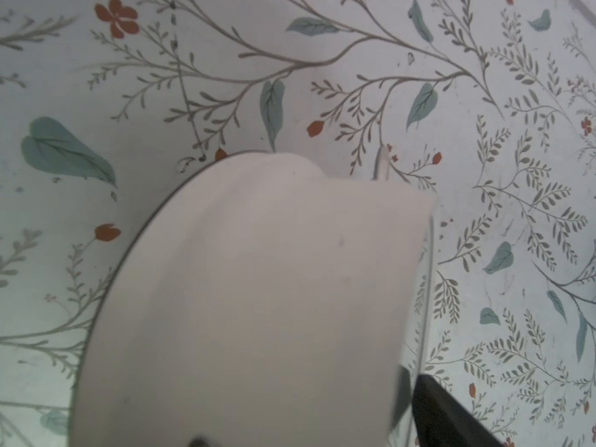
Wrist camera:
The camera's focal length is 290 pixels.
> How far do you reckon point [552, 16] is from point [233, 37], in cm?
25.1 cm
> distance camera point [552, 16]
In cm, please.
22.7 cm
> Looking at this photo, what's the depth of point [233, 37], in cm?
13.2 cm
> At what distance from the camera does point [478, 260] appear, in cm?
19.9 cm
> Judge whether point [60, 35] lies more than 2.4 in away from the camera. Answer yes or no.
Yes
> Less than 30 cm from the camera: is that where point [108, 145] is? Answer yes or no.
Yes
